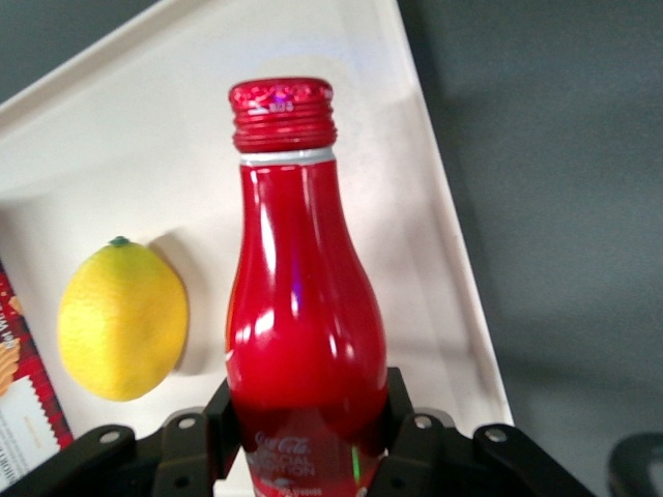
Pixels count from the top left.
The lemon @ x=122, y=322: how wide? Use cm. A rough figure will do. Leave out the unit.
6

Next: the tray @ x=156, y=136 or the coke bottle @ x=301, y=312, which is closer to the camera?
coke bottle

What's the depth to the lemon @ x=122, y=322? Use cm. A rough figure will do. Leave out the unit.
18

